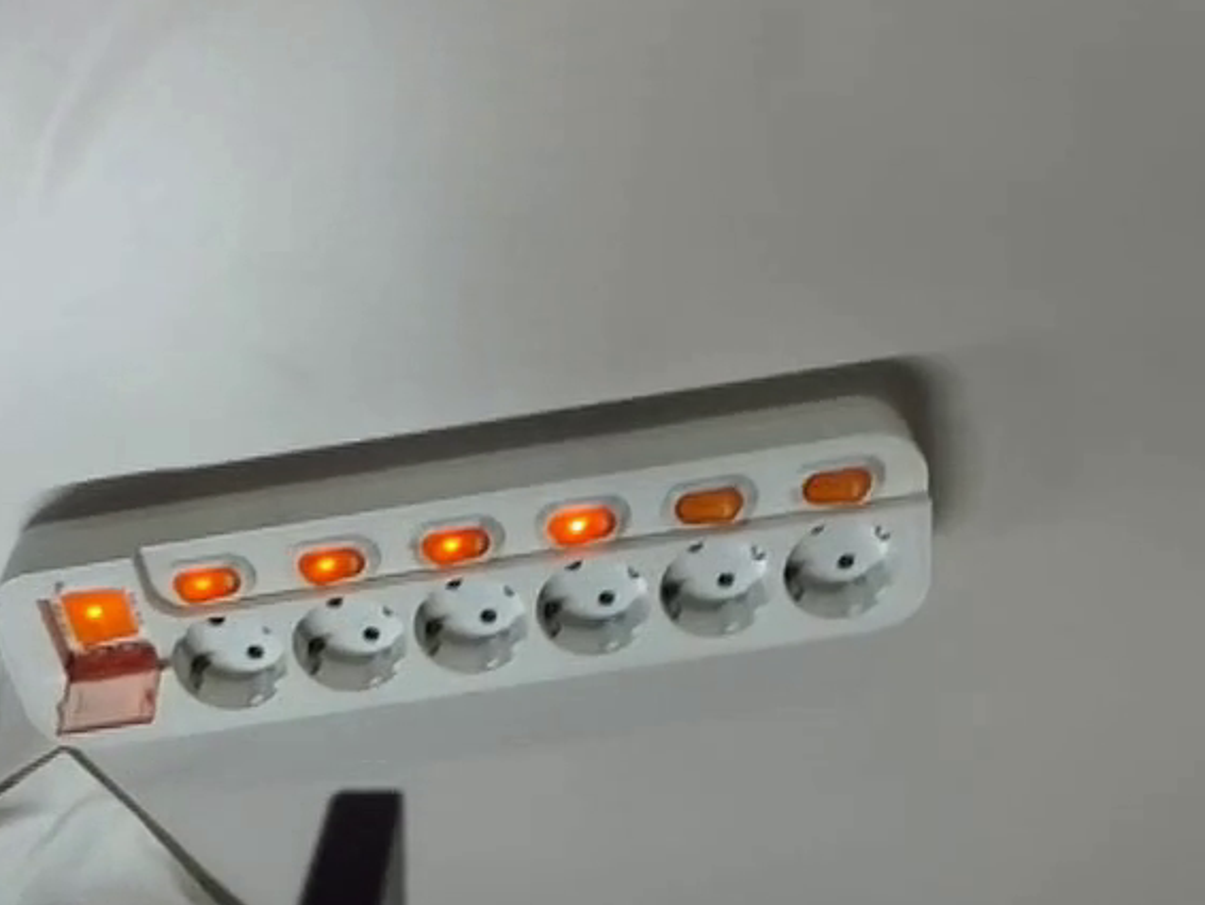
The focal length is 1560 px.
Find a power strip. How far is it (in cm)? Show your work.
Location: (335, 582)
Opposite edges: (441, 434), (479, 691)
Span in the image = sqrt((479 - 441)^2 + (691 - 434)^2) = 260 px
Real span ≈ 8.9 cm
Distance from the camera = focal length * real span / span in the image = 1560 * 8.9 / 260 = 53.4 cm
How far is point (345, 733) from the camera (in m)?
0.606
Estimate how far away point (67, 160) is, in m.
0.472
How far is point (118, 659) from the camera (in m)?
0.535
